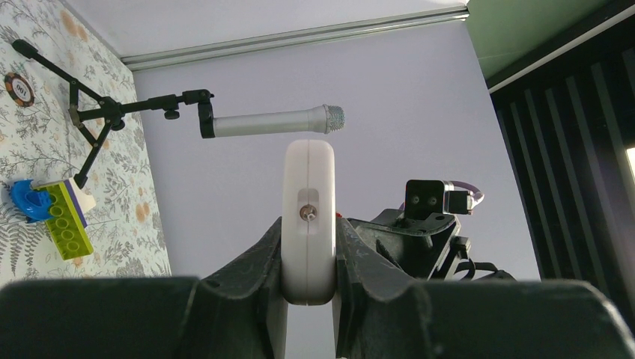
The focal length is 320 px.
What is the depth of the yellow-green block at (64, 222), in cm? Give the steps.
Physical size ~ 9.6 cm
Endpoints: (49, 184), (77, 256)
Apparent size = sqrt((77 - 49)**2 + (256 - 184)**2) = 77 px
Depth = focal length * physical size / apparent size = 320 * 9.6 / 77 = 39.9 cm
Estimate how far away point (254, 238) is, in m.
0.815
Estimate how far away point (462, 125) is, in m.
0.906
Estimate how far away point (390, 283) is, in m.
0.077
